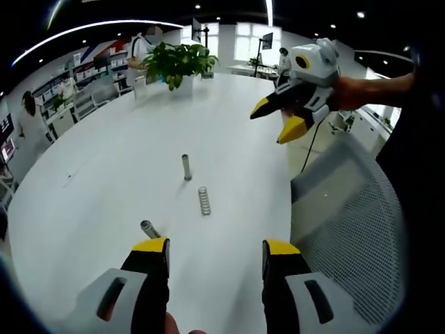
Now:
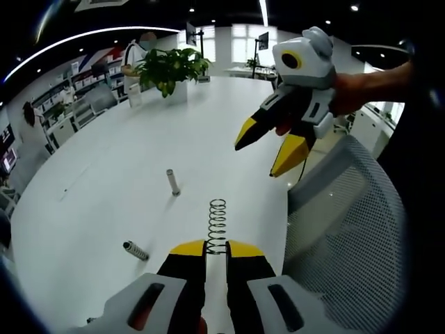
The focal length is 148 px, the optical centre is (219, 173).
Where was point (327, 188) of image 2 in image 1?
[328, 179]
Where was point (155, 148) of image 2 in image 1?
[164, 137]
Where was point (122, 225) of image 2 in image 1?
[133, 209]
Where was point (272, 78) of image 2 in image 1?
[273, 78]
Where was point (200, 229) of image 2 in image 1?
[213, 213]
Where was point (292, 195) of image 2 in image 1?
[295, 184]
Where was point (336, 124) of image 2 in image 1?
[334, 126]
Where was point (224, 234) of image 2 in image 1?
[237, 217]
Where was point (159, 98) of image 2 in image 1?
[164, 91]
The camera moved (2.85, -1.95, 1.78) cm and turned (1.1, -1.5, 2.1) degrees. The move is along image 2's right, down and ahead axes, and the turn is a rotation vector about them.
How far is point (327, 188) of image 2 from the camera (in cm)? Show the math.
Match in image 1: (328, 179)
Lens distortion: too large to triangulate
Depth ≈ 20.1 cm
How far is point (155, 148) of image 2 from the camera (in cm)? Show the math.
Match in image 1: (164, 137)
Lens distortion: too large to triangulate
Depth ≈ 39.4 cm
